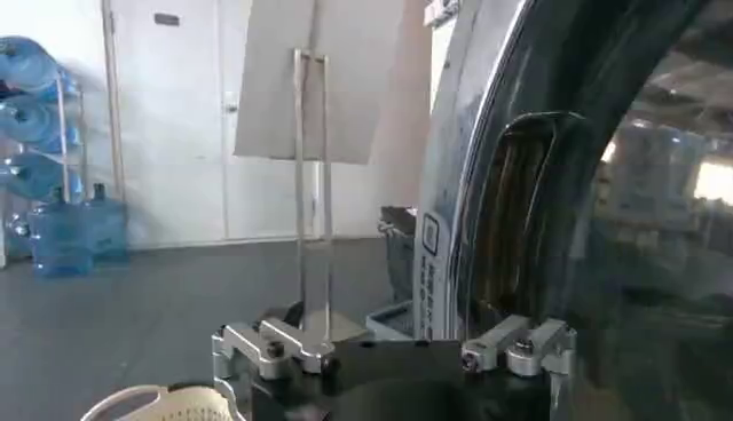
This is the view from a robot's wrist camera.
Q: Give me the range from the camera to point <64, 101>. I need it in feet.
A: Point <64, 101> sits 8.2 feet from the camera.
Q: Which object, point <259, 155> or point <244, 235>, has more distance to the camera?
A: Between point <244, 235> and point <259, 155>, the one that lies farther from the camera is point <244, 235>.
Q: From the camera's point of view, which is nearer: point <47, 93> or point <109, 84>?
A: Of point <47, 93> and point <109, 84>, nearest the camera position is point <47, 93>.
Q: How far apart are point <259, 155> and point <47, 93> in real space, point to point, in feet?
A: Point <259, 155> and point <47, 93> are 6.6 feet apart.
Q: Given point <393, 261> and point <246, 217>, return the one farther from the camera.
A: Looking at point <393, 261> and point <246, 217>, the one further back is point <246, 217>.
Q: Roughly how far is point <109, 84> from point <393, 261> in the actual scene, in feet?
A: The real-world distance between point <109, 84> and point <393, 261> is approximately 8.6 feet.
